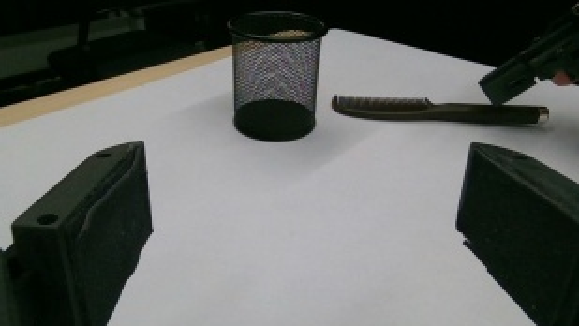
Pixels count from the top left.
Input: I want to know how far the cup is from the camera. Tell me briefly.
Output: That's 329mm.
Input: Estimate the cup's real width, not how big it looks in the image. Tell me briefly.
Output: Approximately 74mm.
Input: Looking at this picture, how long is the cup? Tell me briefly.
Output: I make the cup about 129mm.
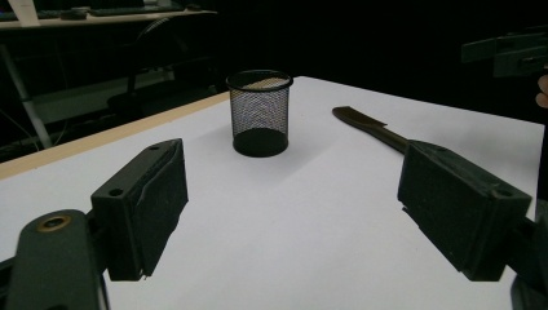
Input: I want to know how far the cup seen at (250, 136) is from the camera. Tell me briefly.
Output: That's 378mm.
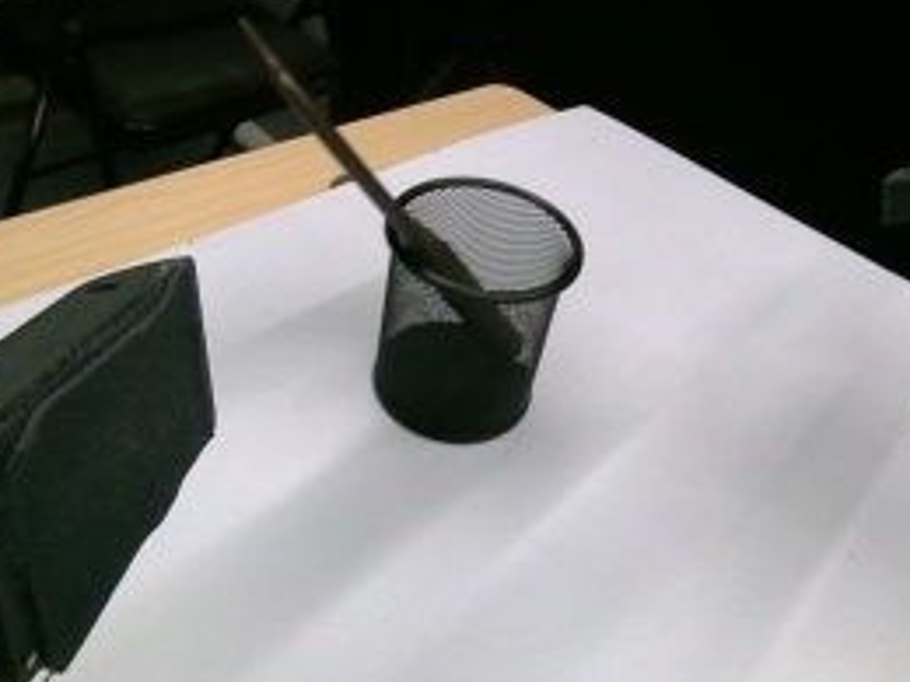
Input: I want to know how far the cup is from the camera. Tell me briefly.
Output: That's 325mm.
